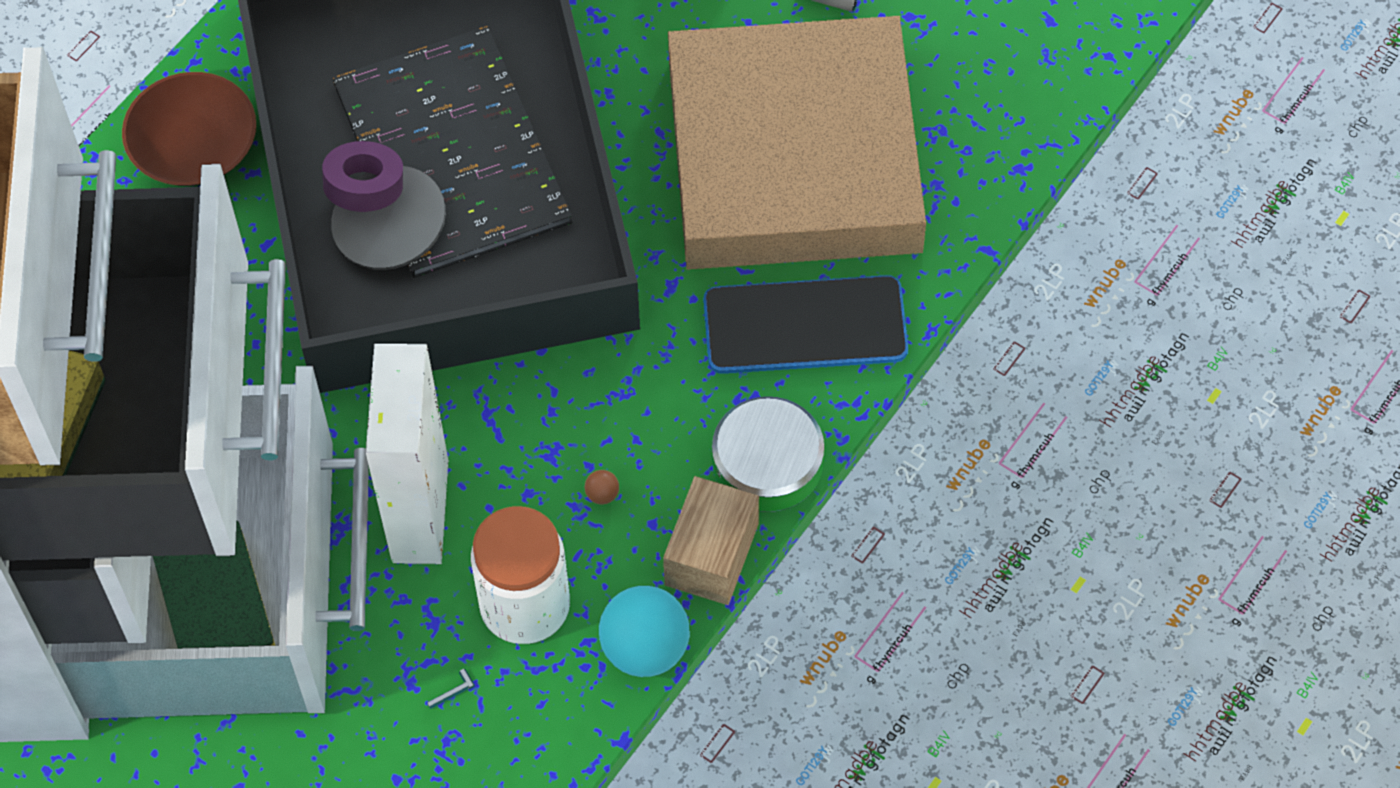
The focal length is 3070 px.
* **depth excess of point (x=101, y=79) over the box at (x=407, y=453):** 142 centimetres
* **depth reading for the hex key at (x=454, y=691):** 227 centimetres
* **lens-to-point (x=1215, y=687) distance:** 321 centimetres
